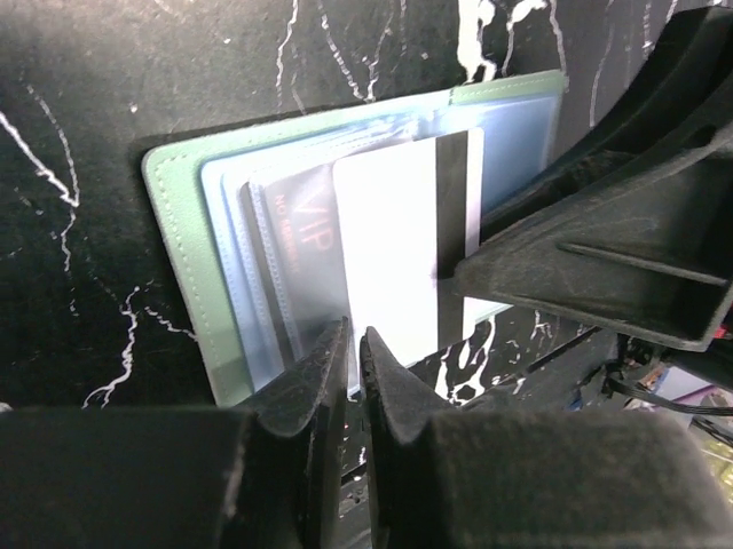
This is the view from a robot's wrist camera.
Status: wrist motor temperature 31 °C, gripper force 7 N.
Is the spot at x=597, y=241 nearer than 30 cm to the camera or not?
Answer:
Yes
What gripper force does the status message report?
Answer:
7 N
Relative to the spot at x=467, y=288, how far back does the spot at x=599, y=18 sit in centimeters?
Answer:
3.7 cm
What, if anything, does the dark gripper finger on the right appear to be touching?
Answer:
It appears to be touching the white card with a black stripe.
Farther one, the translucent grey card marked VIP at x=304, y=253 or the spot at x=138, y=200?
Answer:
The translucent grey card marked VIP at x=304, y=253
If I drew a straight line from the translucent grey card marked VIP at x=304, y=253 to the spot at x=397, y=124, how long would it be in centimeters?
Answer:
5.2 cm
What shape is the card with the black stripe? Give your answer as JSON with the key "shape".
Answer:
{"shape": "rectangle with rounded corners"}
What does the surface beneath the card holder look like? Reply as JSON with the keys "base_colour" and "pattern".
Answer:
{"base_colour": "black", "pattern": "white marble-like veins"}
